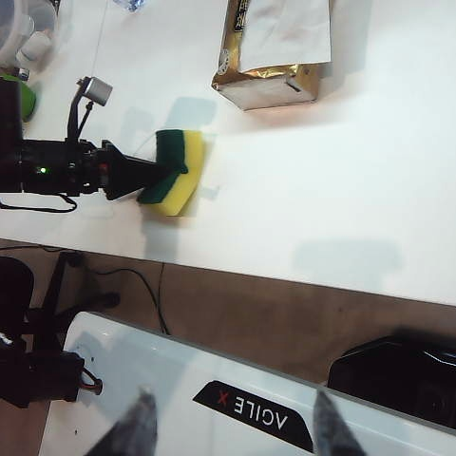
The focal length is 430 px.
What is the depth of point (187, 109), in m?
0.544
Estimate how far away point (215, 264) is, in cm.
46.6
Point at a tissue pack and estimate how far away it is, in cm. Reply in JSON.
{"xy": [282, 85], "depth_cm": 40.1}
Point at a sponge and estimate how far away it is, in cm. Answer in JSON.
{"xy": [179, 146], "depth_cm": 50.9}
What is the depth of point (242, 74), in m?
0.406
